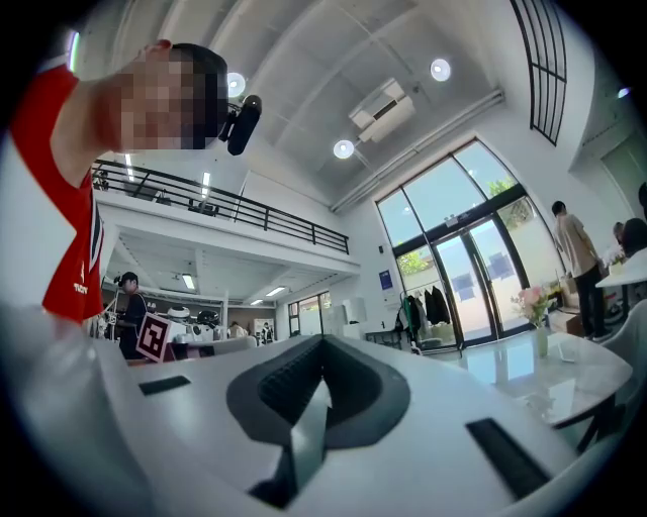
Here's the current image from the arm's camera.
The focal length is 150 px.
Relative to the camera, point <381, 312> sits at a depth of 3.52 m.
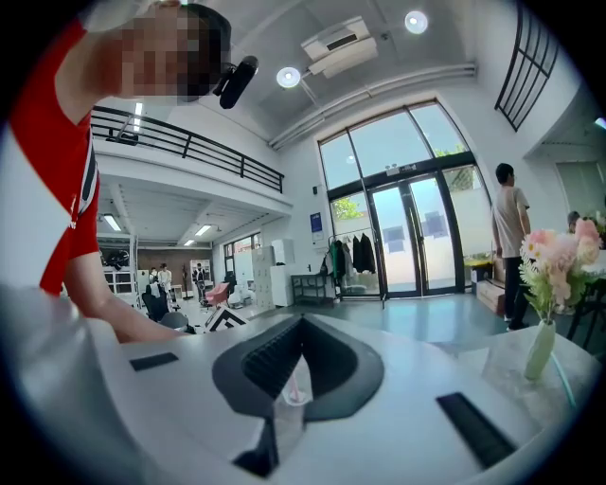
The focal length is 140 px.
Relative to the camera, point <371, 291> sits at a depth of 2.95 m.
